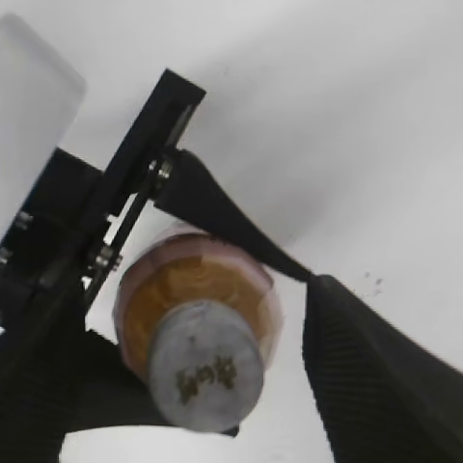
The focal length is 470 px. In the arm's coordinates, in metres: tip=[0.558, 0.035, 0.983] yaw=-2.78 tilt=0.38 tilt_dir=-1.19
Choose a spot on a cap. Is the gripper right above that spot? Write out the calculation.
Cap: at (207, 377)
Going straight down, the gripper lands at: (198, 313)
Gap right in the picture ≈ 0.002 m
Gap up in the picture ≈ -0.015 m
Picture right, in the arm's axes = (cos(yaw), sin(yaw)) = (cos(-2.78), sin(-2.78)) = (-0.935, -0.354)
Picture up, in the arm's axes = (-sin(yaw), cos(yaw)) = (0.354, -0.935)
Move = gap right × picture right + gap up × picture up = 0.002 × (-0.935, -0.354) + (-0.015) × (0.354, -0.935) = (-0.007, 0.013) m
Target = tip + move = (0.558, 0.035) + (-0.007, 0.013) = (0.551, 0.048) m
Distance to move = √((-0.007)² + 0.013²) = 0.015 m
Lined up (within 0.02 m)? 0.015 < 0.02, so yes
